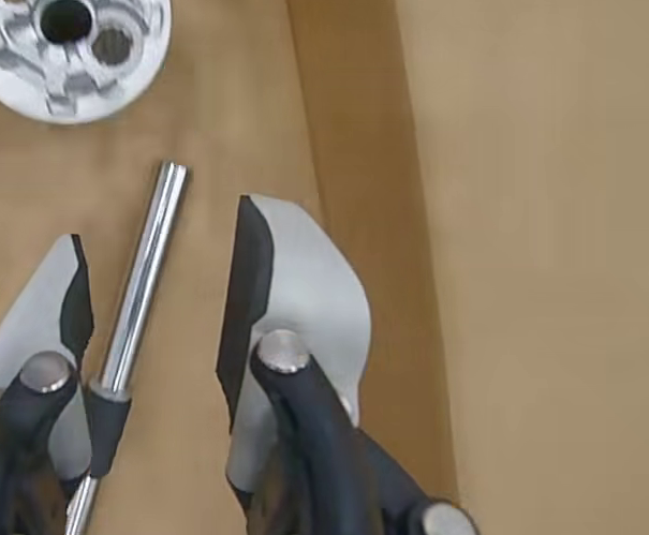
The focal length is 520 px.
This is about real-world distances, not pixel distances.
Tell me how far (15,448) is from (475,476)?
139mm

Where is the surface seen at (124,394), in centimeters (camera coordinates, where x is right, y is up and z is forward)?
(-7.5, -5.1, 18.8)

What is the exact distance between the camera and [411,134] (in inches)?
5.79

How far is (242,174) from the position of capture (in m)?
0.20

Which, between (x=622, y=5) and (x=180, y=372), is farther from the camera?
(x=180, y=372)

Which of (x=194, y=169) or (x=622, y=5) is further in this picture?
(x=194, y=169)

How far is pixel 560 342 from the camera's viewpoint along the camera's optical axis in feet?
0.52

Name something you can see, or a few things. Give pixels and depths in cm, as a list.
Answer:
- box (580, 78): 13.7 cm
- rod (143, 278): 18.2 cm

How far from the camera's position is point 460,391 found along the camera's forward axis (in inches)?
6.51

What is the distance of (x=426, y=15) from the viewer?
0.14 m

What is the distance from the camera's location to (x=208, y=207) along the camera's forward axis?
0.642ft

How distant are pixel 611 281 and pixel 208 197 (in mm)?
126

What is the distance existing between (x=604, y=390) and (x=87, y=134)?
17.8 cm

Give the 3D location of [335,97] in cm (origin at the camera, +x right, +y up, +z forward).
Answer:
(0.3, 5.6, 17.8)

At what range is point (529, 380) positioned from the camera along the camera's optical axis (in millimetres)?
163

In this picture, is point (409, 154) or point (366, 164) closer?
point (409, 154)

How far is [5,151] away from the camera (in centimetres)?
16.4

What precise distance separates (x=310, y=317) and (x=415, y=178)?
0.07 m
